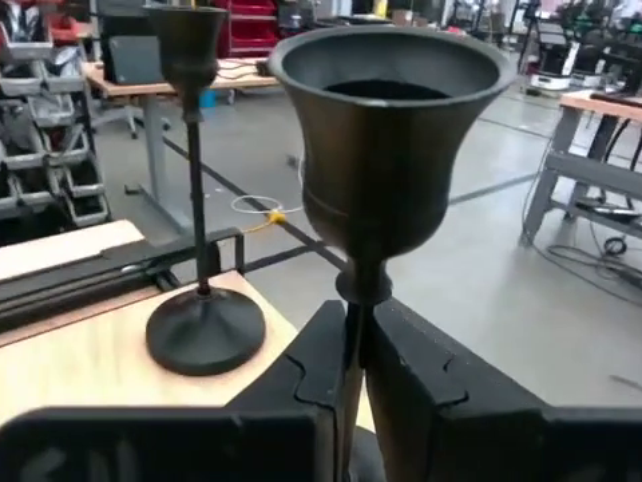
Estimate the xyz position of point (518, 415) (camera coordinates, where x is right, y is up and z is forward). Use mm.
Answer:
(18, -16, 40)

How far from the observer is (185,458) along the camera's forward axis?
0.116ft

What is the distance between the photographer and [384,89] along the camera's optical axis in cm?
8.9

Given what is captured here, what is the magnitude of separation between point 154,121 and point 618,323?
8.100 feet

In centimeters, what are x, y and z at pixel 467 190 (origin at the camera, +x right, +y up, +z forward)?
(106.1, 36.4, 317.5)

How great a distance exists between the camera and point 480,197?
310.6cm

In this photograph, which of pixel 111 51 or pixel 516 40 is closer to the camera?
pixel 111 51

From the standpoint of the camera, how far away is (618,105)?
191.5 cm

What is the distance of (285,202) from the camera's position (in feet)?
8.989

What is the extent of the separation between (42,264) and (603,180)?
91.22 inches

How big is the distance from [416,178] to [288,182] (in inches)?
117.80

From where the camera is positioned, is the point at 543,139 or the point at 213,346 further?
the point at 543,139

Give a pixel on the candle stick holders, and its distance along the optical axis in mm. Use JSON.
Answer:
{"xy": [385, 122], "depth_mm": 65}

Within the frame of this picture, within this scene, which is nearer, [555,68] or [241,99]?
[241,99]

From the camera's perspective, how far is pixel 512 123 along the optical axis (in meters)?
4.920

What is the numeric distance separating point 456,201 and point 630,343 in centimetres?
142.8

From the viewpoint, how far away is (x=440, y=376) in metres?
0.067

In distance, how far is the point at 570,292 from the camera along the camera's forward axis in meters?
2.132
